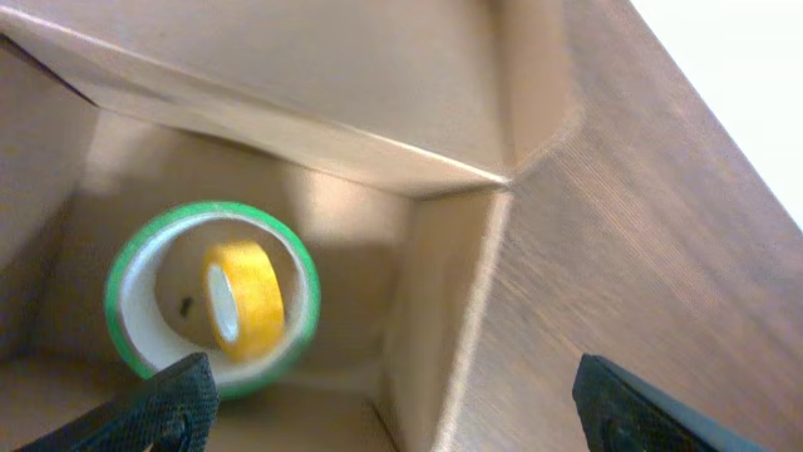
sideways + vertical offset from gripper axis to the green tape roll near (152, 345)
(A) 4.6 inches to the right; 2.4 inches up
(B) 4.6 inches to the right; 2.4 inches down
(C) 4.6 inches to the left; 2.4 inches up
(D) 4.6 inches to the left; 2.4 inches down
(D) 4.6 inches to the left; 2.4 inches down
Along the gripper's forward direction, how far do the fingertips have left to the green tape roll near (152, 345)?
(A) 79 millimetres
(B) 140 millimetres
(A) 79 millimetres
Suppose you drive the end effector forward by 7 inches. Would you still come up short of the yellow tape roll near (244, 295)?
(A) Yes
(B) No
(B) No
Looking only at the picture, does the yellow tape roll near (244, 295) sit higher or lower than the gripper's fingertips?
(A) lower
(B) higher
(B) higher
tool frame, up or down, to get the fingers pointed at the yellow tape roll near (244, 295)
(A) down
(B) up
(A) down
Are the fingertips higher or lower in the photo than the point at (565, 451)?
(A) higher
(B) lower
(A) higher
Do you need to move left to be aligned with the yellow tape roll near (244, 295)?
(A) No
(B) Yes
(B) Yes
